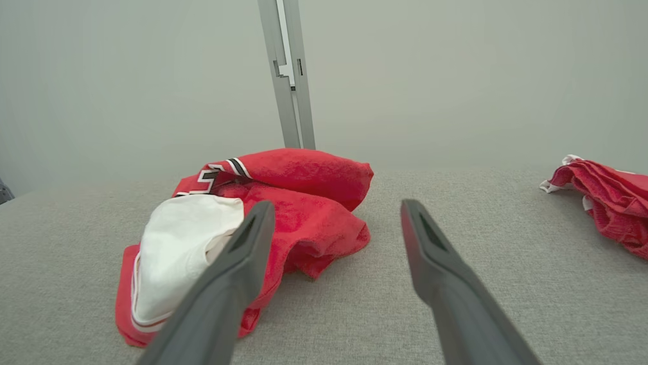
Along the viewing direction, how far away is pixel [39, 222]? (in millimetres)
428 mm
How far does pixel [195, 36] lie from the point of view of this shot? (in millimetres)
696 mm
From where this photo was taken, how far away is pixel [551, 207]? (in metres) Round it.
0.34 m
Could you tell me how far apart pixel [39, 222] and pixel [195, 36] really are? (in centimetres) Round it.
48 cm
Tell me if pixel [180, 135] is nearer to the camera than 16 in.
no
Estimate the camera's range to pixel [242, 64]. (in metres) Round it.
0.71 m
